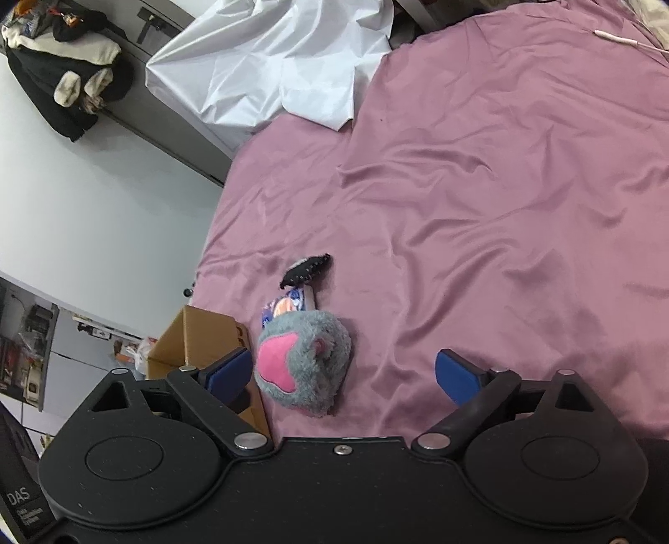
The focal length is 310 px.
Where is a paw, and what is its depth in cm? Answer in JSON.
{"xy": [303, 364], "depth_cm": 22.6}
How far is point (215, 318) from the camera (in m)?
0.366
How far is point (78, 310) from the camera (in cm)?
99.0
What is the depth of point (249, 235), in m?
0.482
